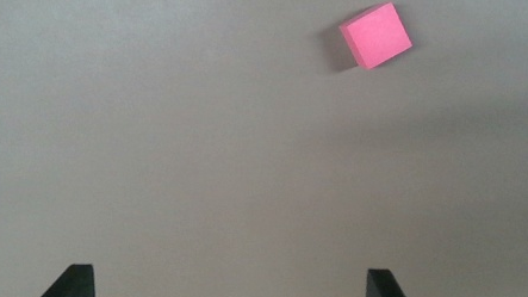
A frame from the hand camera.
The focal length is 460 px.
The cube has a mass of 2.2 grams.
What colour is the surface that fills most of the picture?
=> Grey
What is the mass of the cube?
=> 2.2 grams
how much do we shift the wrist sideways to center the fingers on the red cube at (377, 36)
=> right 149 millimeters
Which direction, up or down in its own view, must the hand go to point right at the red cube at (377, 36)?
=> up
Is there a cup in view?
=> No, there is no cup in view.
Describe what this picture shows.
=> A small pink cube sits on a plain grey surface, with the dark tips of a gripper at the bottom edge.
